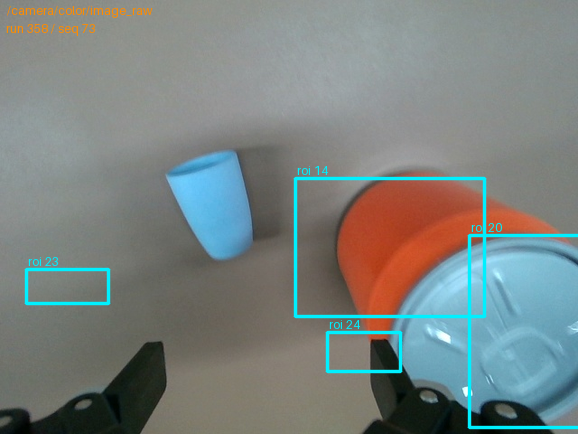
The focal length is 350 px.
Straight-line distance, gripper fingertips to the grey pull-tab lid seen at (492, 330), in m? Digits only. 0.175
